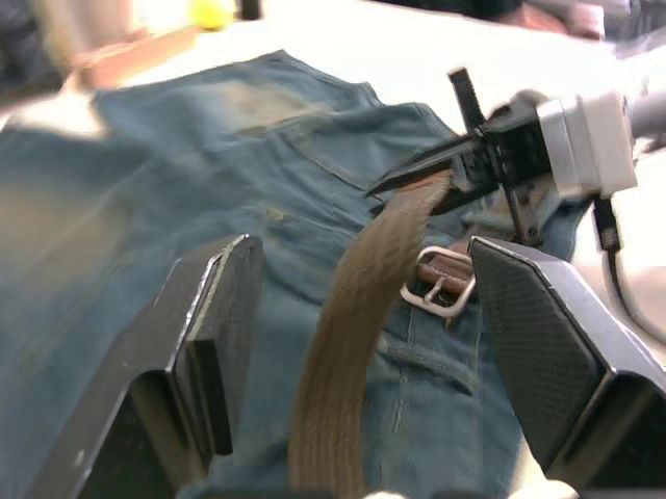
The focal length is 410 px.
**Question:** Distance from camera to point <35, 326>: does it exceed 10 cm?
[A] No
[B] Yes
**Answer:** [B]

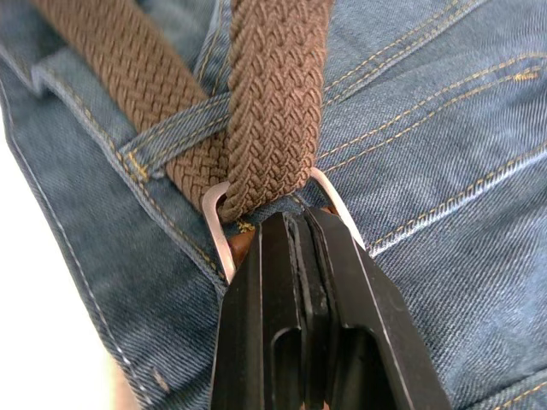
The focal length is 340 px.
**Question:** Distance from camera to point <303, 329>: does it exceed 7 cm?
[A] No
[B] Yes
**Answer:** [A]

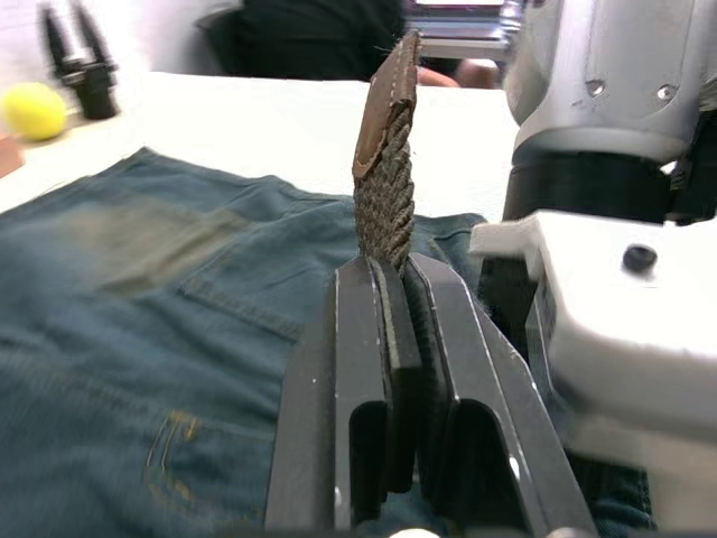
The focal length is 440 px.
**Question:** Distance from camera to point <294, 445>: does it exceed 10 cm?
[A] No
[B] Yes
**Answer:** [A]

